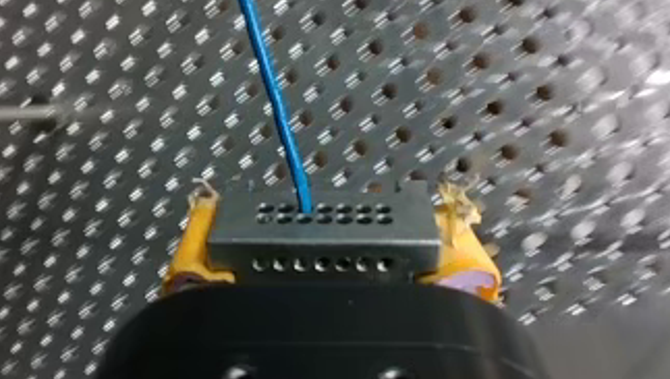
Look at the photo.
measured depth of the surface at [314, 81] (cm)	27.3
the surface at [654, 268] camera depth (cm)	25.6
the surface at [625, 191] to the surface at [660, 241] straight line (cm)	2.4
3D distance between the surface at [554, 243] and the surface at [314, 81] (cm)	12.4
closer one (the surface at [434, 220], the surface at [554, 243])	surface at [434, 220]
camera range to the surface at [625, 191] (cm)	25.4
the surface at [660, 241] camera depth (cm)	25.4
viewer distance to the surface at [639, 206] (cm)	25.4
